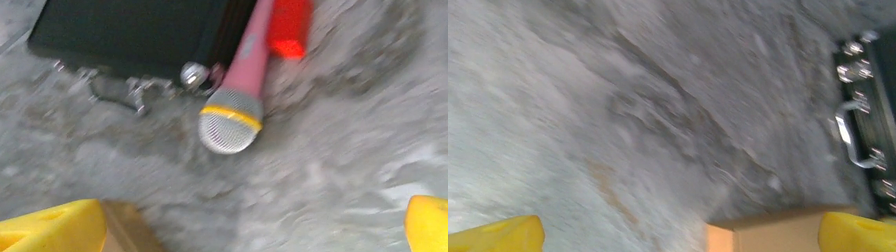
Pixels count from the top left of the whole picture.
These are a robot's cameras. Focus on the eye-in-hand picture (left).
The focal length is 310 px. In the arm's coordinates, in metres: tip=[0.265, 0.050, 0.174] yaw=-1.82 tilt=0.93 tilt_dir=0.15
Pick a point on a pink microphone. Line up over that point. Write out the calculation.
Pink microphone: pixel (236, 93)
Where the gripper would land: (354, 217)
Error right in the picture ~ -0.074 m
Error up in the picture ~ 0.097 m
Picture right, in the arm's axes = (cos(yaw), sin(yaw)) = (cos(-1.82), sin(-1.82)) = (-0.247, -0.969)
Picture up, in the arm's axes = (-sin(yaw), cos(yaw)) = (0.969, -0.247)
Move = error right * picture right + error up * picture up = -0.074 * (-0.247, -0.969) + 0.097 * (0.969, -0.247) = (0.112, 0.048) m
Goal = tip + move = (0.265, 0.050) + (0.112, 0.048) = (0.377, 0.098) m
Distance to move = sqrt(0.112**2 + 0.048**2) = 0.122 m
Lined up already (within 0.02 m)? 0.122 >= 0.02, so no
